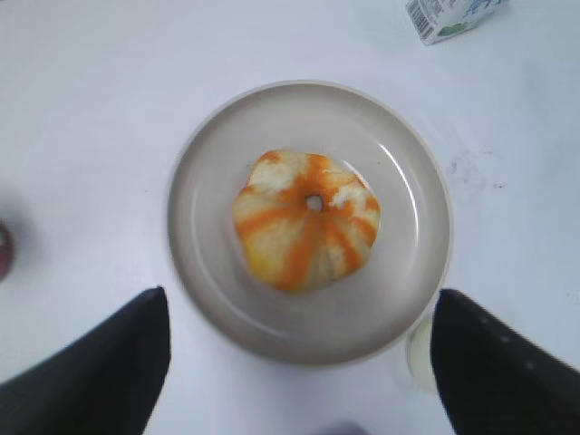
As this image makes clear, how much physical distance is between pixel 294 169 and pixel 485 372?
9.69 inches

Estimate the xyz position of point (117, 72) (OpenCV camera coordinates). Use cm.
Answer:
(-13.5, -10.2, 34.6)

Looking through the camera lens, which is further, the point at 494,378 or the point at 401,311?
the point at 401,311

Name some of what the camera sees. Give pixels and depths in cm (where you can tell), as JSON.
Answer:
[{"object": "plate", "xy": [418, 263], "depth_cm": 34.4}, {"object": "croissant", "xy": [307, 218]}]

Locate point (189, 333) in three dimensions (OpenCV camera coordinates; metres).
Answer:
(-0.076, 0.095, 0.328)

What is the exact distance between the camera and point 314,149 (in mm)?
353

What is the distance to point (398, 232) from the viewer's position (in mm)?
353

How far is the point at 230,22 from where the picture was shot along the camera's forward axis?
367 millimetres

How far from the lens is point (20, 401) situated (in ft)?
0.227

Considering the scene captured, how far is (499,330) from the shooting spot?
0.308ft

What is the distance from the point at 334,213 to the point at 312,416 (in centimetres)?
15.0

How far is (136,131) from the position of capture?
34.4 centimetres

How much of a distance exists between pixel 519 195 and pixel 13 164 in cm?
40.3

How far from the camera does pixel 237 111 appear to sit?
342 millimetres

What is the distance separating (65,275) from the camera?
0.325 metres

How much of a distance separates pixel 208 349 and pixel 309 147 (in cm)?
17.1

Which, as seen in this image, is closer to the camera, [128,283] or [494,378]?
[494,378]
